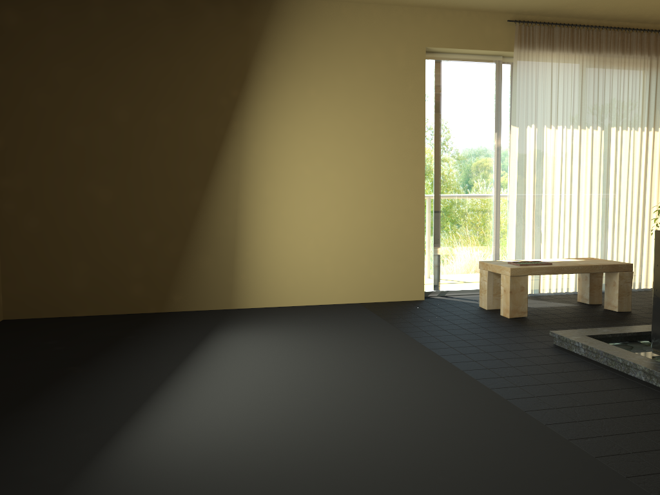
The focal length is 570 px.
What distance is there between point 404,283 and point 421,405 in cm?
270

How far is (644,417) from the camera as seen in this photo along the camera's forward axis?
2455 millimetres

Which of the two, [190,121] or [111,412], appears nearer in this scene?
[111,412]

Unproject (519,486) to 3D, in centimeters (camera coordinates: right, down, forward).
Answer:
(62, 81, 187)

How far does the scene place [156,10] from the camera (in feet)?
15.3

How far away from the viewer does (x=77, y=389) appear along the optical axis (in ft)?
9.38

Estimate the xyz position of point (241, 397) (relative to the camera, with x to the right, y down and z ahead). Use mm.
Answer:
(-422, 759, 2724)

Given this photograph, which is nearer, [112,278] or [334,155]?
[112,278]

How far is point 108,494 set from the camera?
6.04ft

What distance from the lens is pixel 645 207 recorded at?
18.8ft

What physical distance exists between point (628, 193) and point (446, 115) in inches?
79.3

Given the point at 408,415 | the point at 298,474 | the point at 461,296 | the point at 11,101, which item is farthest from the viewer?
the point at 461,296

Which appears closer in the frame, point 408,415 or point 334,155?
point 408,415

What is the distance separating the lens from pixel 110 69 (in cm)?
461

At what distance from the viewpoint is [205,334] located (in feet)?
13.1

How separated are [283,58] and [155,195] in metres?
1.59

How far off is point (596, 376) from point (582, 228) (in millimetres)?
2918

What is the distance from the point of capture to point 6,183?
14.7ft

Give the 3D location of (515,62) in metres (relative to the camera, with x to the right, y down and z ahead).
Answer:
(1.73, -1.64, 5.33)

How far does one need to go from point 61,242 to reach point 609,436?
161 inches

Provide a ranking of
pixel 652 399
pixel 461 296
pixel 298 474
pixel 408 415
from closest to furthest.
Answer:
pixel 298 474
pixel 408 415
pixel 652 399
pixel 461 296

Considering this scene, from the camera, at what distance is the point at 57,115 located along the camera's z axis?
14.9 feet

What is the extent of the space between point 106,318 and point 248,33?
8.61 ft
